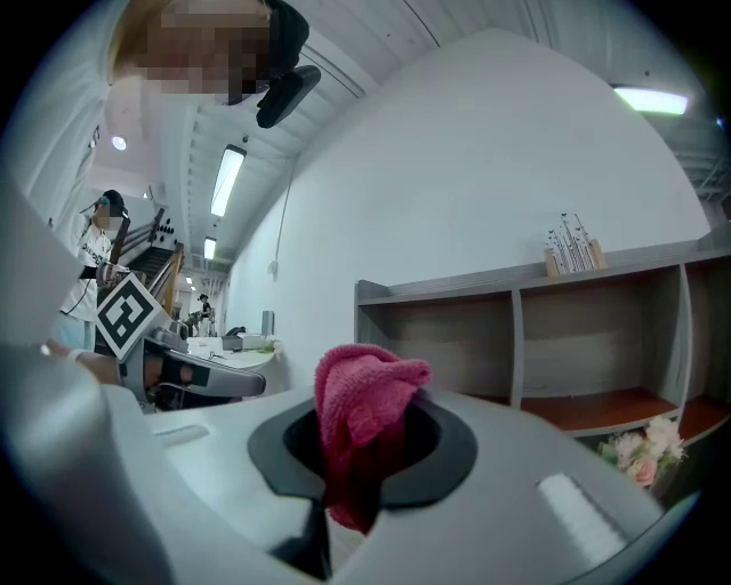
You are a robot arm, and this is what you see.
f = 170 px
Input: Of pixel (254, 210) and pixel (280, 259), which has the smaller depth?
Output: pixel (280, 259)
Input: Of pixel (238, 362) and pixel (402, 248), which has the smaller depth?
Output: pixel (402, 248)
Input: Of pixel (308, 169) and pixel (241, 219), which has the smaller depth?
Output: pixel (308, 169)
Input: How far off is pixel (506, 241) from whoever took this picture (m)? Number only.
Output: 0.314
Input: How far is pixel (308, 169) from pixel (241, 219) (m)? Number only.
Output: 2.142
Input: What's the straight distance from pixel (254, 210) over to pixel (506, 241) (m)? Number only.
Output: 3.108
